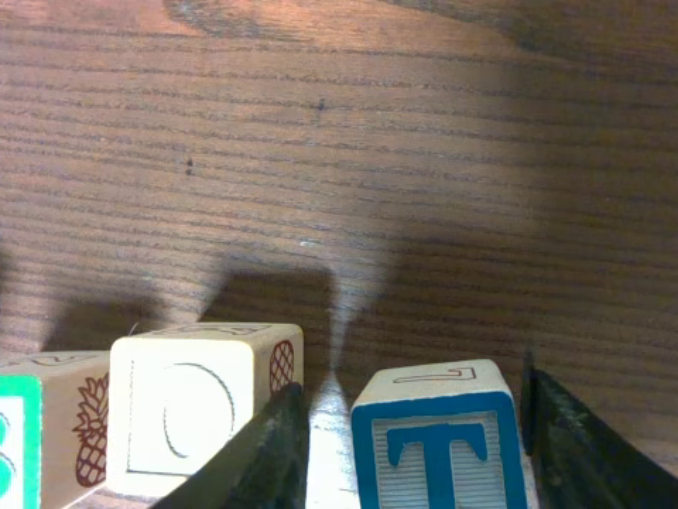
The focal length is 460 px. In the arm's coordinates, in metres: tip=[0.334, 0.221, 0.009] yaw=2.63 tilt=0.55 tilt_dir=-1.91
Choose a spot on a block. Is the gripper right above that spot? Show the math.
Block: pixel (432, 416)
Going straight down, the gripper lands at: (404, 420)
Offset right in the picture ≈ 0.006 m
Offset up in the picture ≈ 0.005 m
Picture right, in the arm's axes = (cos(yaw), sin(yaw)) = (cos(2.63), sin(2.63)) = (-0.872, 0.490)
Picture up, in the arm's axes = (-sin(yaw), cos(yaw)) = (-0.490, -0.872)
Move = offset right · picture right + offset up · picture up = 0.006 · (-0.872, 0.490) + 0.005 · (-0.490, -0.872) = (-0.008, -0.001) m
Target = tip + move = (0.334, 0.221) + (-0.008, -0.001) = (0.326, 0.220) m
Length of the move = √((-0.008)² + (-0.001)²) = 0.008 m
Lined up (within 0.02 m)? 0.008 < 0.02, so yes
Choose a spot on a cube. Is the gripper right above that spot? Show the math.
Cube: pixel (34, 396)
Going straight down, the gripper lands at: (404, 420)
Offset right in the picture ≈ -0.073 m
Offset up in the picture ≈ 0.005 m
Picture right, in the arm's axes = (cos(yaw), sin(yaw)) = (cos(2.63), sin(2.63)) = (-0.872, 0.490)
Picture up, in the arm's axes = (-sin(yaw), cos(yaw)) = (-0.490, -0.872)
Move = offset right · picture right + offset up · picture up = -0.073 · (-0.872, 0.490) + 0.005 · (-0.490, -0.872) = (0.061, -0.040) m
Target = tip + move = (0.334, 0.221) + (0.061, -0.040) = (0.395, 0.181) m
Length of the move = √(0.061² + (-0.040)²) = 0.073 m
Lined up (within 0.02 m)? 0.073 ≥ 0.02, so no
